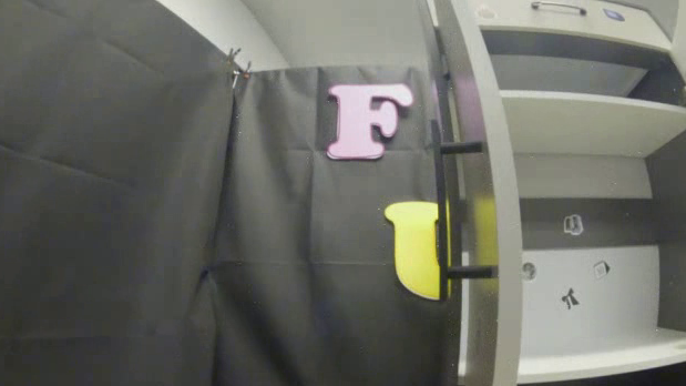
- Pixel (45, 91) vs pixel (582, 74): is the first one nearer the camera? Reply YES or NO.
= YES
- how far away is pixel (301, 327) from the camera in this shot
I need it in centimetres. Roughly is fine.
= 89
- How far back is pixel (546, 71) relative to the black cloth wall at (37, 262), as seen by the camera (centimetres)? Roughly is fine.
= 18
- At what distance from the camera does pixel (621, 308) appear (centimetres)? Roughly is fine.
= 57
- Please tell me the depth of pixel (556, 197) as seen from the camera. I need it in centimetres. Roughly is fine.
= 68
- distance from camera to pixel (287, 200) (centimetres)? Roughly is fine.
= 105
